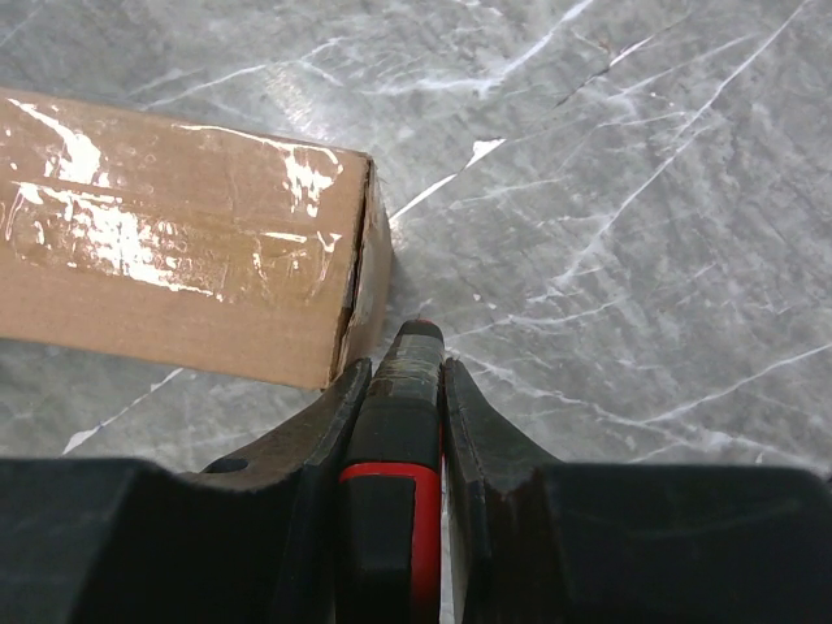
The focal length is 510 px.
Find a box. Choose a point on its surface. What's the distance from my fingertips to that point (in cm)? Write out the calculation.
Where the fingertips would meet: pixel (407, 372), depth ≈ 14.9 cm
Box: pixel (172, 241), depth ≈ 12.5 cm
Forward = object depth - fingertip depth = 12.5 - 14.9 = -2.4 cm
Right of the fingertips ≈ -5.7 cm
Down from the fingertips ≈ -3.5 cm
Total distance = sqrt(forward^2 + right^2 + down^2) = sqrt((-2.4)^2 + (-5.7)^2 + (-3.5)^2) = 7.1 cm
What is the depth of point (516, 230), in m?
0.31
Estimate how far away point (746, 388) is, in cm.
32.0
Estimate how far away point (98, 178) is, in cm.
12.4
